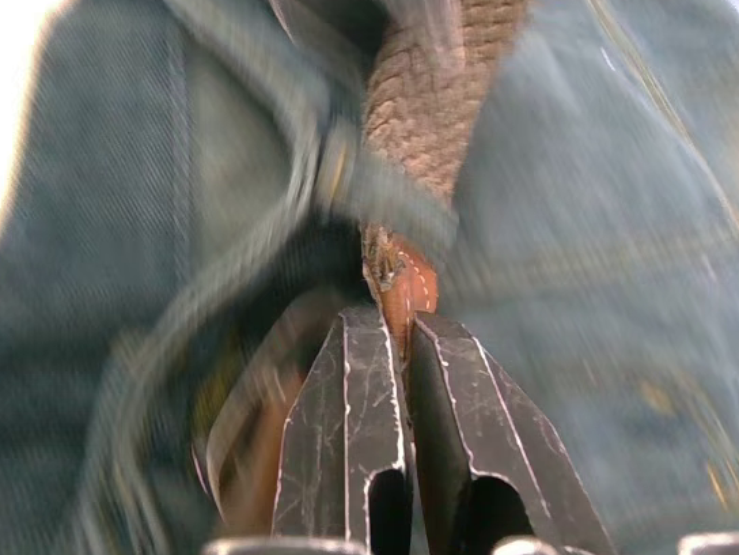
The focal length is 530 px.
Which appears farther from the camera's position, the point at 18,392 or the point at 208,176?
the point at 208,176

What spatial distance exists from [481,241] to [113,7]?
130 mm

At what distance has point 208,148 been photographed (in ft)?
0.45

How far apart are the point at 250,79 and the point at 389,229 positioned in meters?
0.07

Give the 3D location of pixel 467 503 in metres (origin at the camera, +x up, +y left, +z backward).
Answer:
(-0.026, -0.011, -0.063)

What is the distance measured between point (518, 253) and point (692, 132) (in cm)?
13.0

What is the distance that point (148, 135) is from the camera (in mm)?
134

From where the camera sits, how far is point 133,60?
14.3 cm

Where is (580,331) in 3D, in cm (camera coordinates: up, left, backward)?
(-1.6, -6.4, -16.3)

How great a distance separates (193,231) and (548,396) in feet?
0.34

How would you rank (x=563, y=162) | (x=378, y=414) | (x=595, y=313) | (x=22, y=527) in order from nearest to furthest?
(x=378, y=414)
(x=22, y=527)
(x=595, y=313)
(x=563, y=162)

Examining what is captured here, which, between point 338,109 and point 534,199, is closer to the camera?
point 338,109

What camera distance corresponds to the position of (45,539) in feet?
0.32

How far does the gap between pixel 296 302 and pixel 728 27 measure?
271 mm

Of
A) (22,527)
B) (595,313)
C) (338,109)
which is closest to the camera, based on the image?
(22,527)

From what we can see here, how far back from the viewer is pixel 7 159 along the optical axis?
5.13 inches

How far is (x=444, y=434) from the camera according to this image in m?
0.07

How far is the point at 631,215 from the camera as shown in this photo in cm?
19.7

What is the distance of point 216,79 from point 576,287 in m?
0.13

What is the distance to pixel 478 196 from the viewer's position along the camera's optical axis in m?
0.18

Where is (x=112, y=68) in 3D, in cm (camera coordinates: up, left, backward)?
(5.7, 7.0, -14.0)

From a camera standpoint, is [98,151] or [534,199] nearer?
[98,151]

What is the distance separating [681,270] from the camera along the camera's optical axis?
7.51 inches
